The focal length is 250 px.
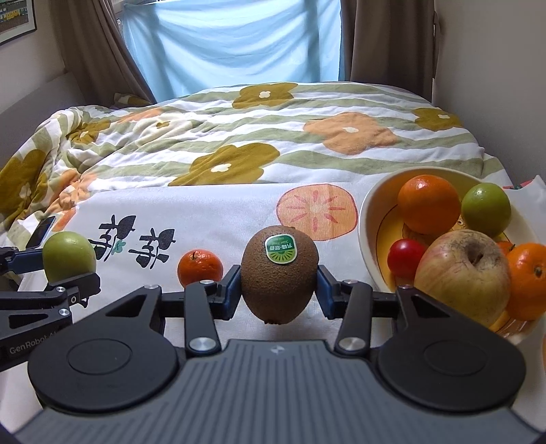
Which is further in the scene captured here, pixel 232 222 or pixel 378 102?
pixel 378 102

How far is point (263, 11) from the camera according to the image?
109.6cm

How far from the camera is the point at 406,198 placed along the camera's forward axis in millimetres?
196

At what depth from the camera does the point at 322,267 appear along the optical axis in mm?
127

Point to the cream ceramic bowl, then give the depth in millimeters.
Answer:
(367, 219), 194 millimeters

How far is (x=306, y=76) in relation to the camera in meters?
1.353

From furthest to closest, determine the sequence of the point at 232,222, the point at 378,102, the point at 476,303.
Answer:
the point at 378,102 → the point at 232,222 → the point at 476,303

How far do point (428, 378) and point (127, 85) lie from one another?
180.7cm

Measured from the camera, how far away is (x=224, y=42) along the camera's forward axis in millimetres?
1214

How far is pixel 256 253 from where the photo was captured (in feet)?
0.421

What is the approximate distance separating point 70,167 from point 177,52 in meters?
0.947

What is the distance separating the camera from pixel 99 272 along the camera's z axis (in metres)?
0.214

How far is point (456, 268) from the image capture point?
0.373ft

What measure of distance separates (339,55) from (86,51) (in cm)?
158.5

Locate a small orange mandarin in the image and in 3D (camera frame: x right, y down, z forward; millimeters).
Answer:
(200, 266), at (-57, 43, 184)

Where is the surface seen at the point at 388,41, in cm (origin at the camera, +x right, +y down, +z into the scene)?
(59.0, -88.3, 101.8)

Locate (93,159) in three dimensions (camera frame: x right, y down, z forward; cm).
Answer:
(-72.6, -20.1, 80.7)

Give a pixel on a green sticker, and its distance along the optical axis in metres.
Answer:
[281, 249], 0.127 metres

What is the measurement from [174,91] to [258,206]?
1.496 m

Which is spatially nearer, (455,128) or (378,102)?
(455,128)
